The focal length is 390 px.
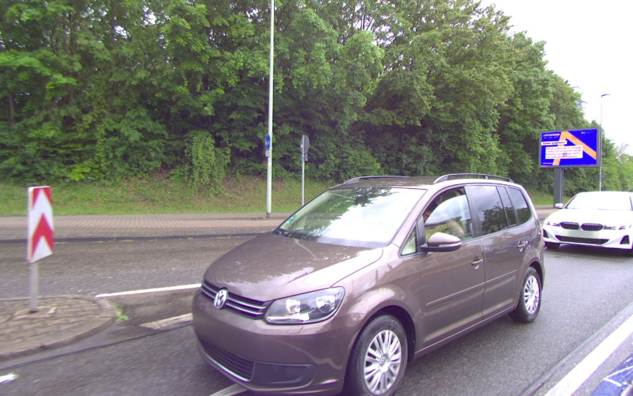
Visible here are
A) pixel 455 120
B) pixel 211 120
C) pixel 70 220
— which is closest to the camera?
pixel 70 220

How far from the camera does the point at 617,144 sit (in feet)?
161

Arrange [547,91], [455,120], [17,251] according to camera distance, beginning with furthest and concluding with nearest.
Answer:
1. [547,91]
2. [455,120]
3. [17,251]

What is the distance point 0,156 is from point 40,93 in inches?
125

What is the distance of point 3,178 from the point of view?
1594 cm

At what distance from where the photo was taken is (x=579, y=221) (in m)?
9.39

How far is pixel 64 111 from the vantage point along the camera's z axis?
15.5 meters

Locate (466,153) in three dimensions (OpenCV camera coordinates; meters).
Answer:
(10.04, -2.88, 26.74)

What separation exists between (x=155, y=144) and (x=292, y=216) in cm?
1563

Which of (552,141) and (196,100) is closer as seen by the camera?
(196,100)

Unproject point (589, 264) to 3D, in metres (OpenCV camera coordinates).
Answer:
(5.32, 1.24, 7.91)

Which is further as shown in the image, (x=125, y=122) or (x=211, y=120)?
(x=211, y=120)

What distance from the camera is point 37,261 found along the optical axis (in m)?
7.20

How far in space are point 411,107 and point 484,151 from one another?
8557 millimetres

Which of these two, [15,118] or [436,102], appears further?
[436,102]

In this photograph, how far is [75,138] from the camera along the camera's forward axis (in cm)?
1651

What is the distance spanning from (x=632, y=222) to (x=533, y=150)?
32.5m

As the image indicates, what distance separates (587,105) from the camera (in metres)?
45.2

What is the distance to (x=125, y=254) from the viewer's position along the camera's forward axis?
803 cm

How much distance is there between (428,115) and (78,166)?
19071 millimetres

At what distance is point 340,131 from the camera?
22649 mm

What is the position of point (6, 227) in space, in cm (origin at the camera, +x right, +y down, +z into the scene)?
(-876, 79, 1078)

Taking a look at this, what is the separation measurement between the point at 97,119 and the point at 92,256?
1148cm
